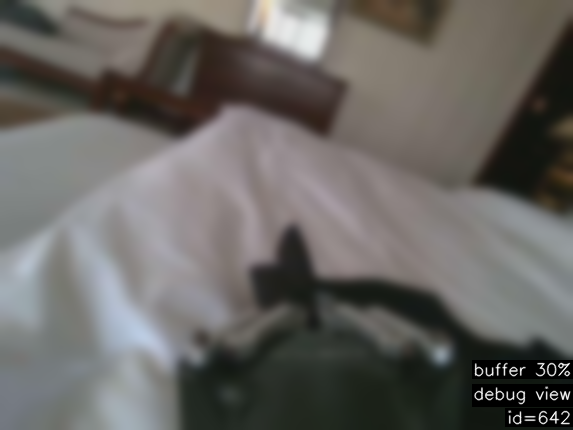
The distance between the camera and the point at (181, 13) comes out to 2.33 m.
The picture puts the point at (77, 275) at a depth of 0.28 m.
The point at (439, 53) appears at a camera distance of 3.03 m.
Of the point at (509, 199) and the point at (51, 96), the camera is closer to the point at (509, 199).
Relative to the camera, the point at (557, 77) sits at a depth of 2.97 m.
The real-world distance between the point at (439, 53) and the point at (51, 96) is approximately 3.16 m.
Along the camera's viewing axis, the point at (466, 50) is 3.02 m out.
